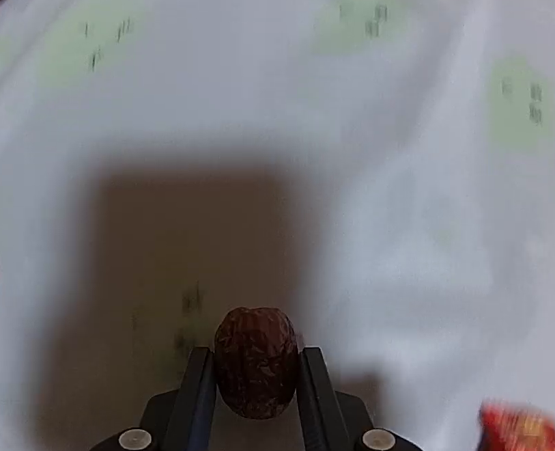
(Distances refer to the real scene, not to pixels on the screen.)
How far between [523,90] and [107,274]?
0.202 metres

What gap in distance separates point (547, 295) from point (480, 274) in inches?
1.27

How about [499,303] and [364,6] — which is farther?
[364,6]

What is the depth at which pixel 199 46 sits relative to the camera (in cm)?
17.8

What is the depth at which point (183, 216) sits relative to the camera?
0.147 meters

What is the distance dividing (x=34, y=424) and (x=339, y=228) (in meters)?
0.129

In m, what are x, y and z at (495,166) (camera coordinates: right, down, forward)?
(0.091, -0.025, 0.157)

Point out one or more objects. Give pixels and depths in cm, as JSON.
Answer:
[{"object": "dark brown wrinkled date", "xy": [256, 376], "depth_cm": 10.3}]

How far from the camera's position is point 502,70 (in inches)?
6.97

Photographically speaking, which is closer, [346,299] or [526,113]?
[346,299]

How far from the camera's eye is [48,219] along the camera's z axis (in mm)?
146

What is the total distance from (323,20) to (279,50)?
0.101 ft

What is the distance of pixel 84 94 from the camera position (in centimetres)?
16.8

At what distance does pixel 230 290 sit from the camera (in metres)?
0.137

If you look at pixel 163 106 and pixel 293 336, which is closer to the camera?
pixel 293 336

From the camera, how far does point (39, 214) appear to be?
0.147 metres

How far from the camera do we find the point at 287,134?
160 mm

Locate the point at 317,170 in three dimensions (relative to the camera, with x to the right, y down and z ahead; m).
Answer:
(0.015, -0.020, 0.154)
